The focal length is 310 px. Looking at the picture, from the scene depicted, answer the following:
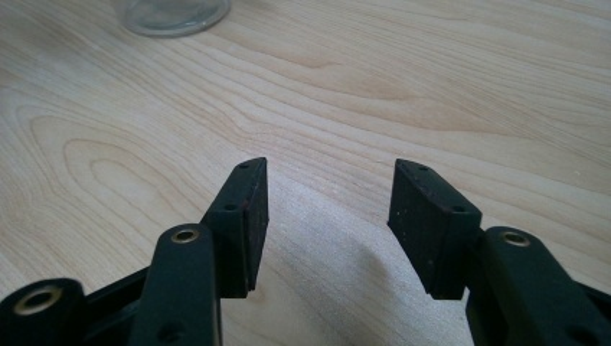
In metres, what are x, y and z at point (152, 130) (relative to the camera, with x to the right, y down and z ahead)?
(-0.077, -0.021, 0.157)

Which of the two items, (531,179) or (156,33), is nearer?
(531,179)

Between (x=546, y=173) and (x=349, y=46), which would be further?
(x=349, y=46)

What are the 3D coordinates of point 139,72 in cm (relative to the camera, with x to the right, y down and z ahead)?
(-9.9, -5.9, 18.5)

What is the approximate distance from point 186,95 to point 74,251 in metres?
0.093

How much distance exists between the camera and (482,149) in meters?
0.150

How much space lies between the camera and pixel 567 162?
146mm

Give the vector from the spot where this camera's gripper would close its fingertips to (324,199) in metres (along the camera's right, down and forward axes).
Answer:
(0.000, 0.005, 0.021)

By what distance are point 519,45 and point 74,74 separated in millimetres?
279

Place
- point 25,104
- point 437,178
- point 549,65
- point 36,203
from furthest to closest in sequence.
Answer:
point 549,65
point 25,104
point 36,203
point 437,178

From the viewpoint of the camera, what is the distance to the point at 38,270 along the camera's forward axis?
0.378ft

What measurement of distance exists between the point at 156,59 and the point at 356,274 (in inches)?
6.80

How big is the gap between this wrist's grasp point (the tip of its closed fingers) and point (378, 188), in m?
0.034

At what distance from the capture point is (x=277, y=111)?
6.51 inches

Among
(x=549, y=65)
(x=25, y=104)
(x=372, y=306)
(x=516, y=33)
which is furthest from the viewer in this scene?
(x=516, y=33)

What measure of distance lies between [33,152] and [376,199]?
0.163 metres

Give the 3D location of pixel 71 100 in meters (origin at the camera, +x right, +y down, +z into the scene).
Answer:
(-0.128, -0.040, 0.171)

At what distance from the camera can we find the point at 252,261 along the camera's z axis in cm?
7.7

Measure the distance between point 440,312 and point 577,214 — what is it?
77 mm

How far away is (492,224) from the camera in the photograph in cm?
12.7

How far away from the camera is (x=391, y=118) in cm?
16.3

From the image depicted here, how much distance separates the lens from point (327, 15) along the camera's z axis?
22.5cm

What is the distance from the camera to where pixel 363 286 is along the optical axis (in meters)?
0.112

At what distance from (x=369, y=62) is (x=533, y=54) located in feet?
0.350

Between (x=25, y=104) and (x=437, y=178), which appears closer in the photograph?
(x=437, y=178)

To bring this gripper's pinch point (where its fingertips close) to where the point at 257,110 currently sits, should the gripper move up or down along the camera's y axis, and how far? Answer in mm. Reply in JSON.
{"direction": "up", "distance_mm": 40}

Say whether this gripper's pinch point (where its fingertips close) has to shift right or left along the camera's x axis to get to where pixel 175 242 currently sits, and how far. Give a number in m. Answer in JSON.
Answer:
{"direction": "left", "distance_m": 0.036}
